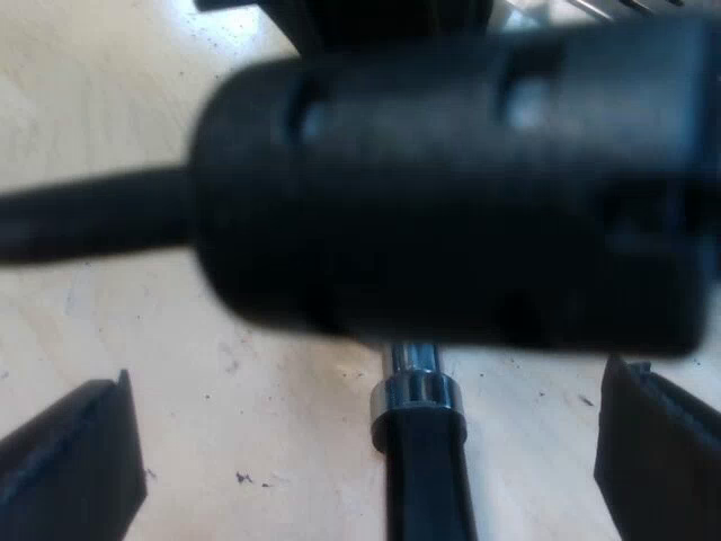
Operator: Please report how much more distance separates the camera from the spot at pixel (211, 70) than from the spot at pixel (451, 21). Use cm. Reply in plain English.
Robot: The range offset of the spot at pixel (211, 70) beyond the spot at pixel (451, 21) is 17.1 centimetres.
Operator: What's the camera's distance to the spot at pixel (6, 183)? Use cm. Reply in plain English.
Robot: The range from the camera to the spot at pixel (6, 183) is 25.7 centimetres.
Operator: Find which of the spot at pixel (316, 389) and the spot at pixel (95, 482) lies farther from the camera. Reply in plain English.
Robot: Of the spot at pixel (316, 389) and the spot at pixel (95, 482), the camera is farther from the spot at pixel (316, 389).
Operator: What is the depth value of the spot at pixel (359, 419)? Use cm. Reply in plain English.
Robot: From the look of it, the spot at pixel (359, 419) is 20.5 centimetres from the camera.
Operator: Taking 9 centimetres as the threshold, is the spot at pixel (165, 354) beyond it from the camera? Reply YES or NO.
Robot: YES
